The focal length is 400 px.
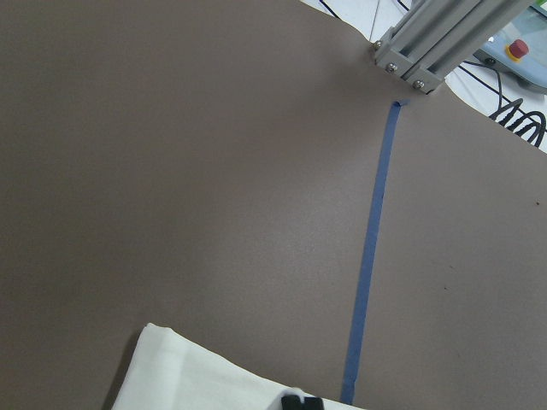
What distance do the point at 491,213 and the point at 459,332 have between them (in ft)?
0.420

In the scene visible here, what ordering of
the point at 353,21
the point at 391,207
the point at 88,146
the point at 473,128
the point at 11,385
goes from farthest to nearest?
the point at 353,21 > the point at 473,128 > the point at 391,207 > the point at 88,146 > the point at 11,385

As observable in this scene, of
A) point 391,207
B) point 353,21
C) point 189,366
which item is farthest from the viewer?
point 353,21

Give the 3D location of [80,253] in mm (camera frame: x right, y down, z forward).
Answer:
(-107, 25, 220)

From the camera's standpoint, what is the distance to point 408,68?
0.375m

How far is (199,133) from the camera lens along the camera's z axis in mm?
279

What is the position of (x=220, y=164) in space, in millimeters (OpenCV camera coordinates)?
(-37, -30, 276)

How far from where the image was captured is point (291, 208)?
0.286 m

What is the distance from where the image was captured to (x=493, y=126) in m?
0.428

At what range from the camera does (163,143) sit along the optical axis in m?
0.264

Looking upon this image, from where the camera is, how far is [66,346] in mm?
201

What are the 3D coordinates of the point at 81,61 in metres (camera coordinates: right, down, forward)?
(-0.127, -0.097, 0.263)

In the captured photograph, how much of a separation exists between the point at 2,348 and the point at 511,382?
1.130 feet

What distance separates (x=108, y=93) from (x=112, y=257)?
0.111 meters

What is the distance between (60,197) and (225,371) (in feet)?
0.447

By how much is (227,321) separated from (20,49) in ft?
0.701

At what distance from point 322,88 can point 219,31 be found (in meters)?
0.098

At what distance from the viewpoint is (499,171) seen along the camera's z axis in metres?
0.402

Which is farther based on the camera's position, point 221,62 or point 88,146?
point 221,62

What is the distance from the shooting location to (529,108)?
67.1 centimetres

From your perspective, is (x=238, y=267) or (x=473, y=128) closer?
(x=238, y=267)

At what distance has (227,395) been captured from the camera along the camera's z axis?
0.220 meters

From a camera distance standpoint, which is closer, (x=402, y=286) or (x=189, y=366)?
(x=189, y=366)
